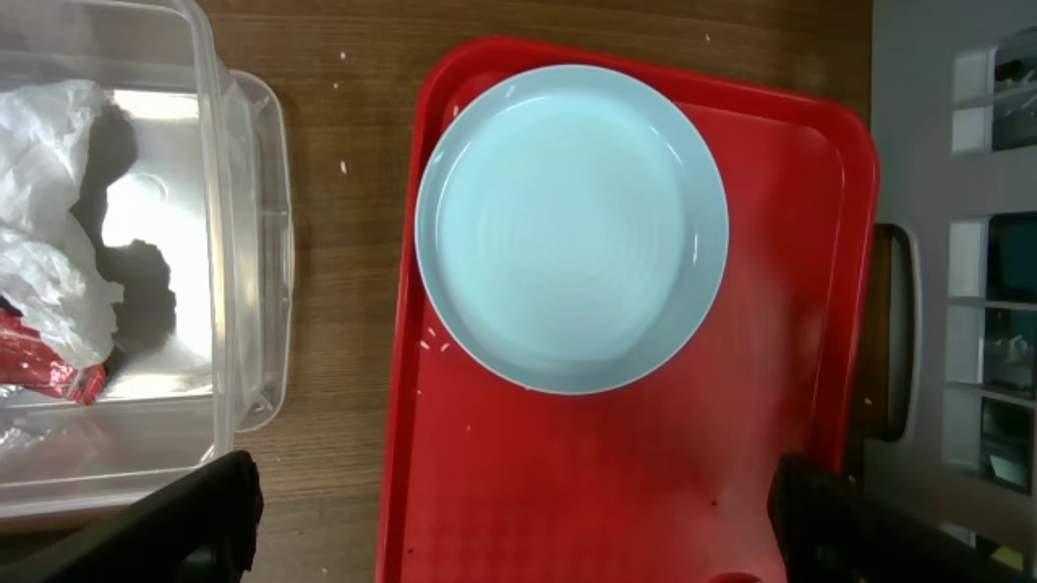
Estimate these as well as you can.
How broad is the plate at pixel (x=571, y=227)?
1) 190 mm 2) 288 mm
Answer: 1) 190 mm
